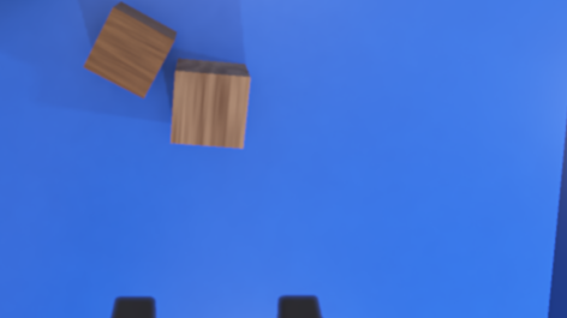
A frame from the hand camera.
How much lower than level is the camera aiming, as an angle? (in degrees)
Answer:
70
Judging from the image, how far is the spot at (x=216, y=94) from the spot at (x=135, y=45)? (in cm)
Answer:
4.3
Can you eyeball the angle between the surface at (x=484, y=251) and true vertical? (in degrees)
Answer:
90
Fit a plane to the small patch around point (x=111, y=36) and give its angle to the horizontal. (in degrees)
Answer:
0
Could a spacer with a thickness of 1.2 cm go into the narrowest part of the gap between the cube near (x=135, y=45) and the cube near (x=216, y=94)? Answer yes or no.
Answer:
No.
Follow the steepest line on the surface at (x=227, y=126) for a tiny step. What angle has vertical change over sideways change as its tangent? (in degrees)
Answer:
0
